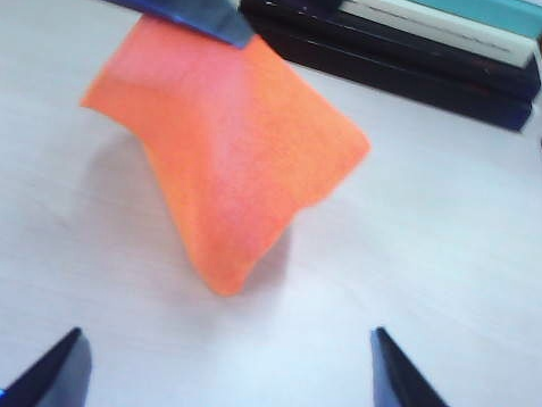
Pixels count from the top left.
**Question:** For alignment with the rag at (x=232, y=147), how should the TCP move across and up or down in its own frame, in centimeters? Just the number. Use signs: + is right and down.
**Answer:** (-1.8, 6.3)

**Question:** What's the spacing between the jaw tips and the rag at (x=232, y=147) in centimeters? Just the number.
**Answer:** 17.2

